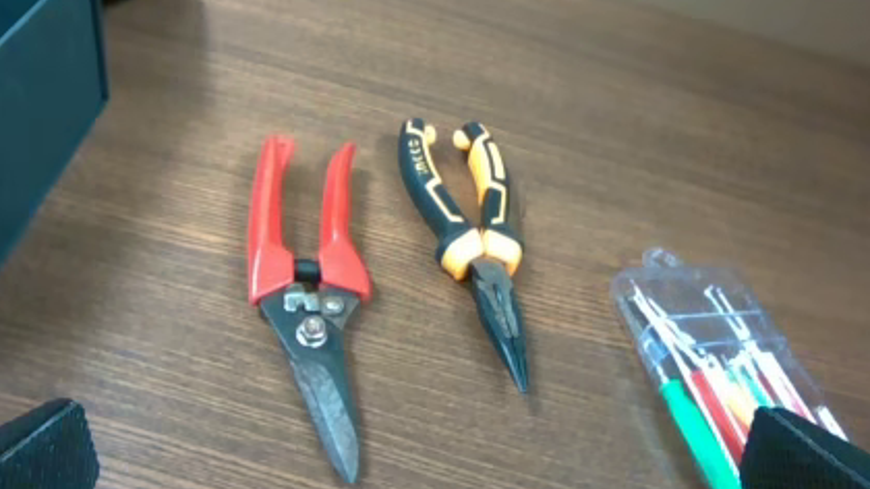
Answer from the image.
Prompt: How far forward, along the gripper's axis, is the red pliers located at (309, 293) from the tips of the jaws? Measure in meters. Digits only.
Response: 0.17

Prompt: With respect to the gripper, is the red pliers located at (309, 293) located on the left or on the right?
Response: left

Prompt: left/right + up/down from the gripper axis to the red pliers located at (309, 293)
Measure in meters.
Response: 0.05 left; 0.08 down

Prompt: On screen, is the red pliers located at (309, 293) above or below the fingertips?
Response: above

